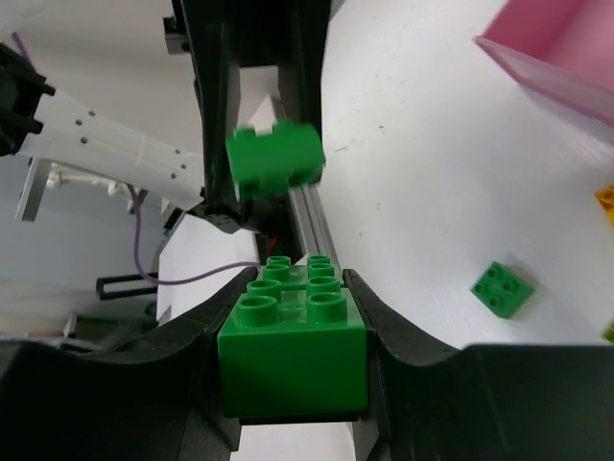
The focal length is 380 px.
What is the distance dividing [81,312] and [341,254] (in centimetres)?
284.6

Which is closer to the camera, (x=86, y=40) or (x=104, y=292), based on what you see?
(x=86, y=40)

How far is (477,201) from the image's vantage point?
34.4 centimetres

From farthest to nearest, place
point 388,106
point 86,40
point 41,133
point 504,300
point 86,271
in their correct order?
1. point 86,271
2. point 86,40
3. point 388,106
4. point 41,133
5. point 504,300

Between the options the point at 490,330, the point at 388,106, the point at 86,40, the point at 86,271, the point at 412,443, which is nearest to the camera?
the point at 412,443

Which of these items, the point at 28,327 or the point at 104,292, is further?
the point at 28,327

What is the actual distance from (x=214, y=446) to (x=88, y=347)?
2.723m

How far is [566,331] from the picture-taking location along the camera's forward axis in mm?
263

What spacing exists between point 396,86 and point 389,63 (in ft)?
0.153

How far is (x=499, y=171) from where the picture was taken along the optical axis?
33.4 centimetres

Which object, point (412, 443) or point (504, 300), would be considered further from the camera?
point (504, 300)

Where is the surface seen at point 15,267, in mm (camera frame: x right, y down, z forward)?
(-1837, 243, 2281)

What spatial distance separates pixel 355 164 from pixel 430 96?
0.125 metres

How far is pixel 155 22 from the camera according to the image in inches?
24.14

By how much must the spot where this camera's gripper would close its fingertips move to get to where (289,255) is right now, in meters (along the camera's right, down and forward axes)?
(-0.032, 0.022, 0.399)

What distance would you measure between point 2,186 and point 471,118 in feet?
8.944

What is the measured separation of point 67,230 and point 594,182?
9.123 feet

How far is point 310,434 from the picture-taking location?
43.0cm

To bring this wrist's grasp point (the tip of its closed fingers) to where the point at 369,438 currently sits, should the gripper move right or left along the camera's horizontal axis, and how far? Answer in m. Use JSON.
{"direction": "right", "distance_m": 0.017}

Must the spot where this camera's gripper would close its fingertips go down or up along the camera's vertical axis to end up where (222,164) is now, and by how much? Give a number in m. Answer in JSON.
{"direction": "up", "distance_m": 0.044}

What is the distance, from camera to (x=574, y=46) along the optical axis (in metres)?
0.306

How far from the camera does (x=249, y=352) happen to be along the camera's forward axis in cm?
8.0

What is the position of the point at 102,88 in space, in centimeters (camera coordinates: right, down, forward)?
(-38.9, -25.3, 68.0)

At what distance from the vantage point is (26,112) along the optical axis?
0.371 m

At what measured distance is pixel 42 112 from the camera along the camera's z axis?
0.379 m

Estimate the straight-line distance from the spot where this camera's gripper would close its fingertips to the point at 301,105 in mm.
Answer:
69

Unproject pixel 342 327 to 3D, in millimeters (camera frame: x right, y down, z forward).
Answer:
(6, 21, 81)
